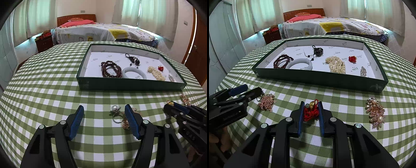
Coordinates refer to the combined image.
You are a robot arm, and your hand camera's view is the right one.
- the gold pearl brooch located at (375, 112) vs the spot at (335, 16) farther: the spot at (335, 16)
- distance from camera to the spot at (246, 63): 12.9 in
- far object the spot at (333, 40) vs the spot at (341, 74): the spot at (333, 40)
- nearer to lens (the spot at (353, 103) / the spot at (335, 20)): the spot at (353, 103)
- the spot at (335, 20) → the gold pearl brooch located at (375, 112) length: 40.6 in
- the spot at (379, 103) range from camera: 4.5 in
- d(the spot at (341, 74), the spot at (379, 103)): 3.8 in
